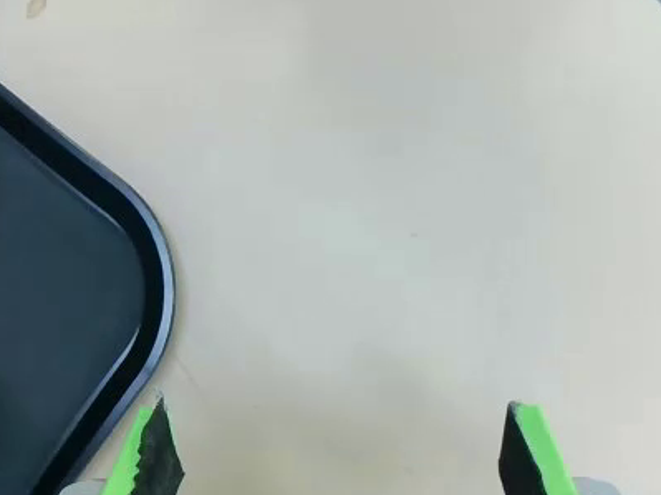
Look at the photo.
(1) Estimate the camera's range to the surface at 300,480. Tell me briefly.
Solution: Estimated at 24.1 cm.
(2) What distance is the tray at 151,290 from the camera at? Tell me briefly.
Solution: Its depth is about 23.9 cm.
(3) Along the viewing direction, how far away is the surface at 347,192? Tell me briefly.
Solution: Around 26.4 cm.
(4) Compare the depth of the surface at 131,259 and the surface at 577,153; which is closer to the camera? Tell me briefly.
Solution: The surface at 131,259 is closer.
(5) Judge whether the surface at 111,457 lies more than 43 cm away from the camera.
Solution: No.
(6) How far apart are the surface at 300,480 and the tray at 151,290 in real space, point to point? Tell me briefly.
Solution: About 10.1 cm, straight-line.
